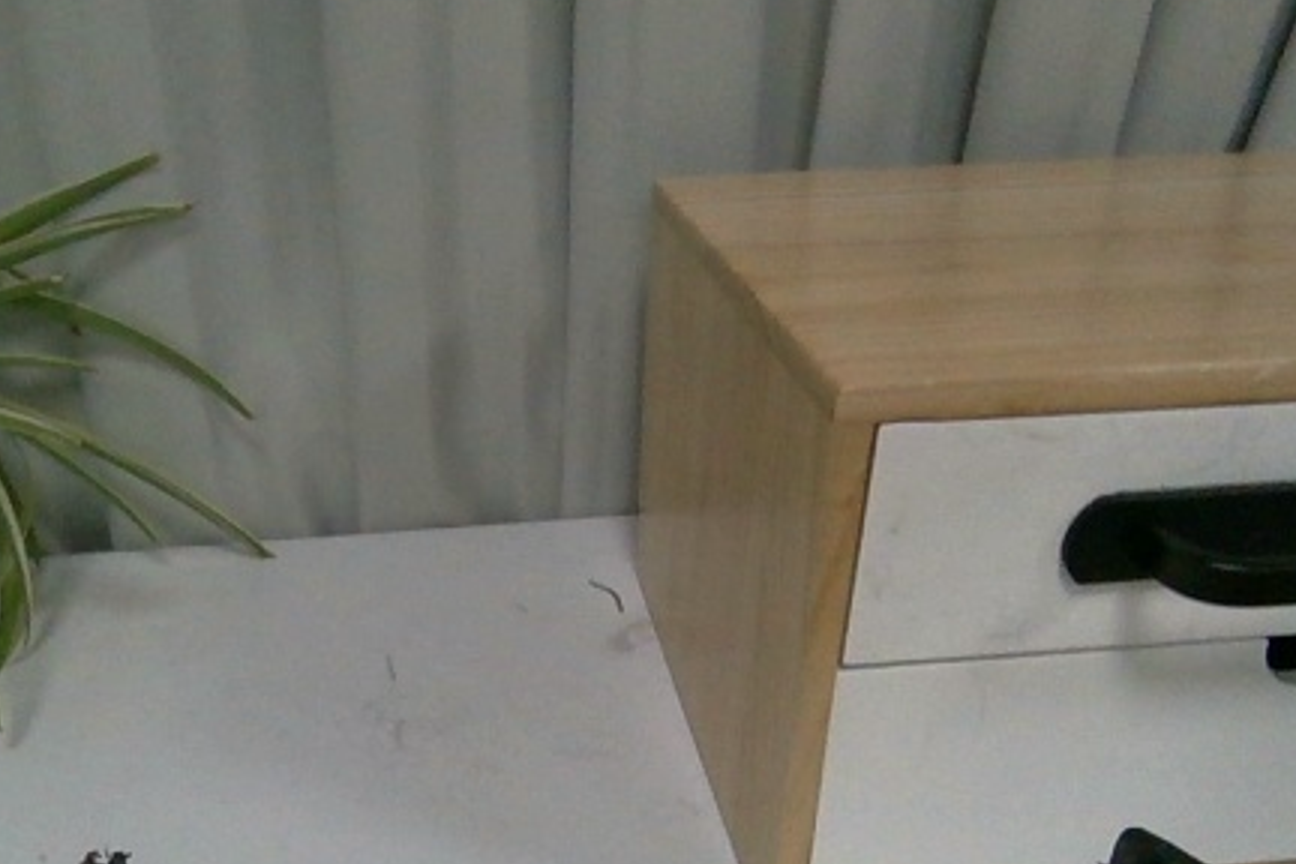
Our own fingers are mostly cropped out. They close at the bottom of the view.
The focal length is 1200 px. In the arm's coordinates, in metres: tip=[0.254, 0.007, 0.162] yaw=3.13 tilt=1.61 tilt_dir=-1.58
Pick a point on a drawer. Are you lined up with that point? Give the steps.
Drawer: at (961, 520)
Going straight down, the gripper lands: below the picture
Error right in the picture ≈ 0.129 m
Error up in the picture ≈ 0.225 m
Picture right, in the arm's axes = (cos(yaw), sin(yaw)) = (cos(3.13), sin(3.13)) = (-1.000, 0.012)
Picture up, in the arm's axes = (-sin(yaw), cos(yaw)) = (-0.012, -1.000)
Move = error right · picture right + error up · picture up = 0.129 · (-1.000, 0.012) + 0.225 · (-0.012, -1.000) = (-0.132, -0.223) m
Target = tip + move = (0.254, 0.007) + (-0.132, -0.223) = (0.122, -0.216) m
Distance to move = √((-0.132)² + (-0.223)²) = 0.259 m
Lined up (within 0.02 m)? 0.259 ≥ 0.02, so no
